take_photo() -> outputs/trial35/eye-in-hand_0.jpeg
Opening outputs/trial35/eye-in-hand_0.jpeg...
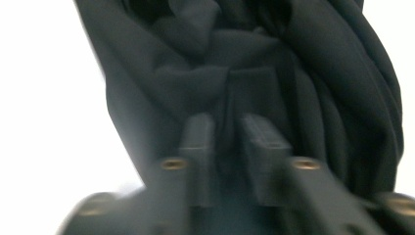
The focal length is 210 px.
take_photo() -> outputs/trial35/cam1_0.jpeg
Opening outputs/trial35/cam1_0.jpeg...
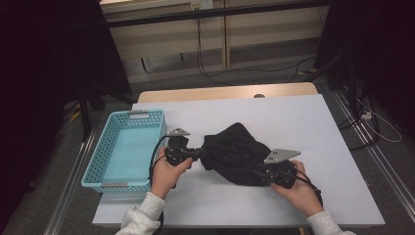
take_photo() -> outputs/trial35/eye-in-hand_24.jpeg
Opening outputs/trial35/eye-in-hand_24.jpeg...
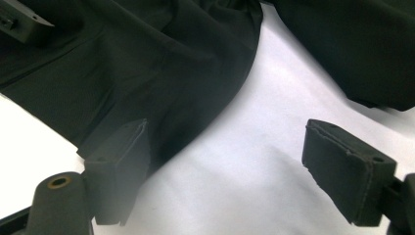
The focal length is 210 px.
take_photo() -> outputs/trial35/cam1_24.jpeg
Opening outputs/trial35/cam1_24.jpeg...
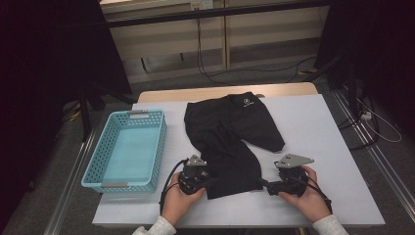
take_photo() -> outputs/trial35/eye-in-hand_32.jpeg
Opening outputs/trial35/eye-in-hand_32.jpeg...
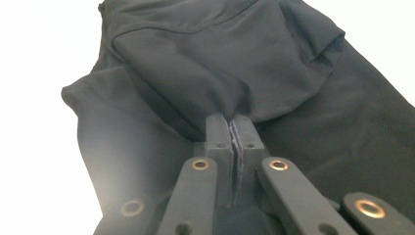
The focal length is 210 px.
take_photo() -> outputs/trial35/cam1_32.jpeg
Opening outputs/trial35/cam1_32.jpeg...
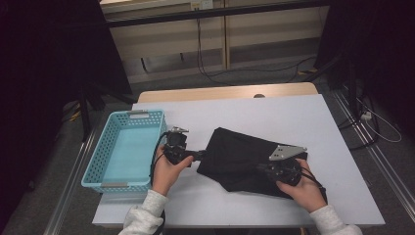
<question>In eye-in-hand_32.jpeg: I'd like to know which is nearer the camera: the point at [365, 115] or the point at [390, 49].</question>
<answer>The point at [365, 115].</answer>
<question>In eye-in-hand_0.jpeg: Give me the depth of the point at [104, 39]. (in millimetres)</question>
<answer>145 mm.</answer>
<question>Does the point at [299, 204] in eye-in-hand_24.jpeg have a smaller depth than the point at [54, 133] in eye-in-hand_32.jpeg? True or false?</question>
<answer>True.</answer>
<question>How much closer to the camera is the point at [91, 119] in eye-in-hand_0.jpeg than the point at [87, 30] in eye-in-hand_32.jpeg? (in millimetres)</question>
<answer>85 mm.</answer>
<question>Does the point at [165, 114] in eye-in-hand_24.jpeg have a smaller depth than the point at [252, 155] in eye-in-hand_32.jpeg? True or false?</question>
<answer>False.</answer>
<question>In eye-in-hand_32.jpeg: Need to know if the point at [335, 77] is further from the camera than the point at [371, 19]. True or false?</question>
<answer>False.</answer>
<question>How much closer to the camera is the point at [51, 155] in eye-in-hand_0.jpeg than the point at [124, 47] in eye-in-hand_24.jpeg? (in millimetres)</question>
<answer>22 mm.</answer>
